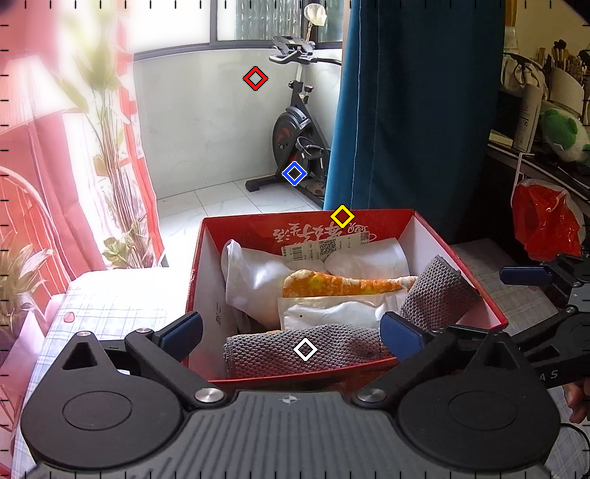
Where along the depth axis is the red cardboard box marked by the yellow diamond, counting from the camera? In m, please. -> 0.37
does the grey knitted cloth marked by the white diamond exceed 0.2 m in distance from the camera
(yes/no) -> Yes.
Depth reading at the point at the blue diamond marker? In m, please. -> 1.75
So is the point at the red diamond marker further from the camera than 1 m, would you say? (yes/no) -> Yes.
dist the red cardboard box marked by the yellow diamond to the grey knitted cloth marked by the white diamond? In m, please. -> 0.20
